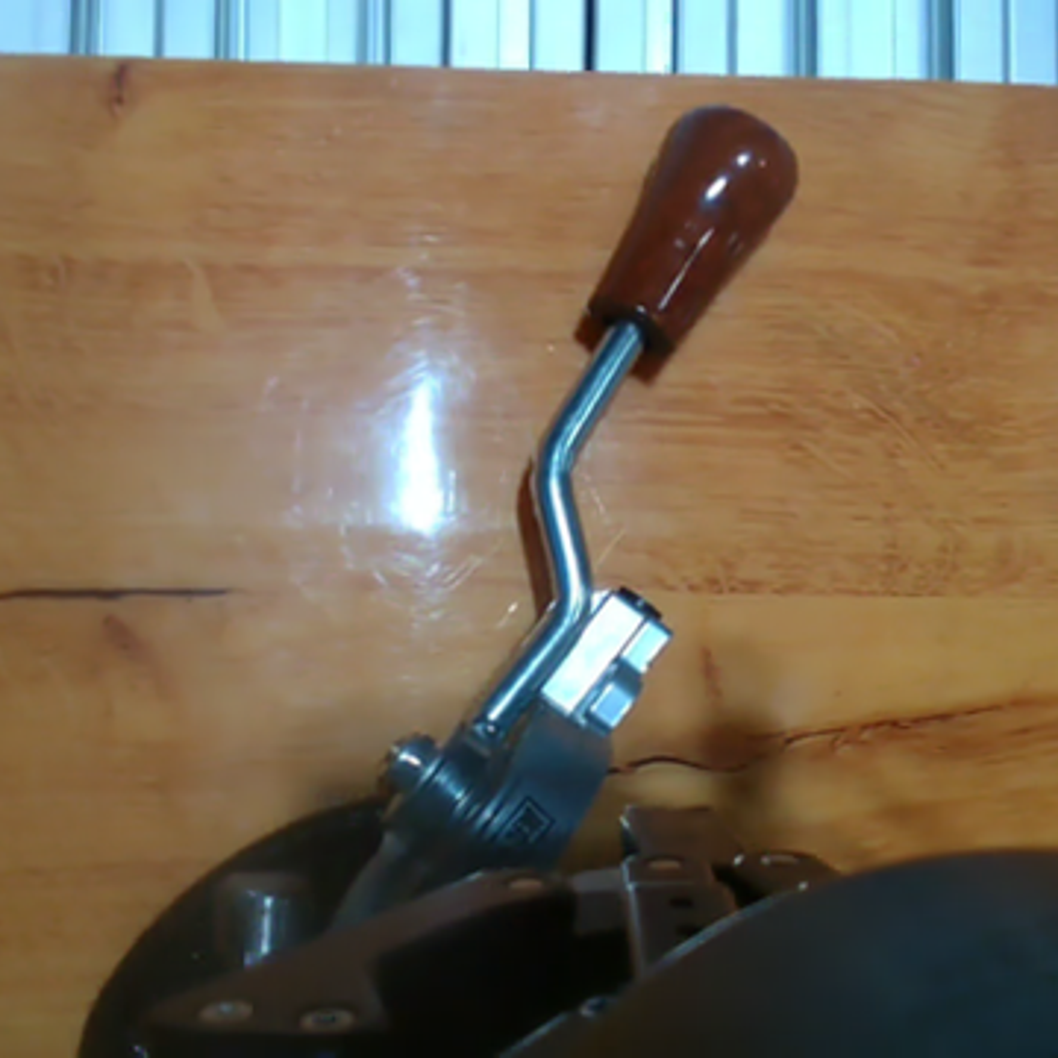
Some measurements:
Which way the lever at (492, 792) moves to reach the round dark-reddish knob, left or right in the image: right.
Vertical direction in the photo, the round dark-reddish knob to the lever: down.
